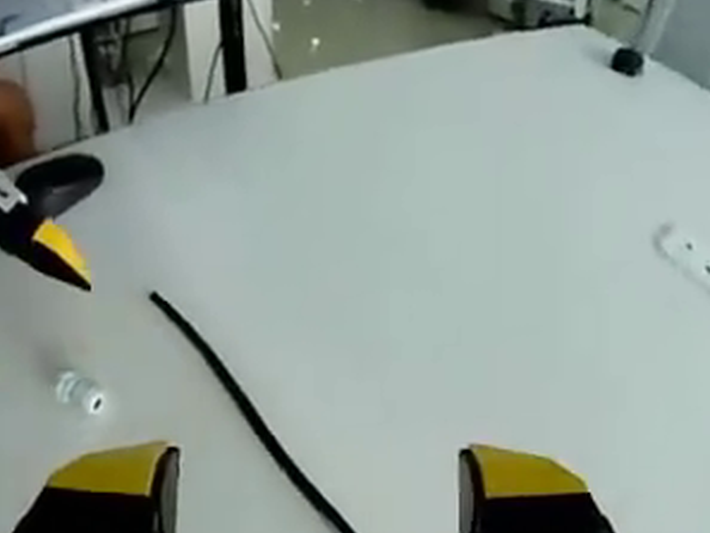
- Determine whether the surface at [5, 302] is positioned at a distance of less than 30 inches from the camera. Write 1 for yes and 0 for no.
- 1
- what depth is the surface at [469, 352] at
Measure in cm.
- It's roughly 33.4 centimetres from the lens.
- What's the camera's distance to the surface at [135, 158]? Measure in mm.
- About 458 millimetres.
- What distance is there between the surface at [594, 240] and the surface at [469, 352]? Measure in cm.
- Around 18.8 centimetres.
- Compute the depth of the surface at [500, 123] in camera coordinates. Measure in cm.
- Somewhere near 56.8 centimetres.
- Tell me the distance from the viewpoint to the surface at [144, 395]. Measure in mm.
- Maybe 286 millimetres.
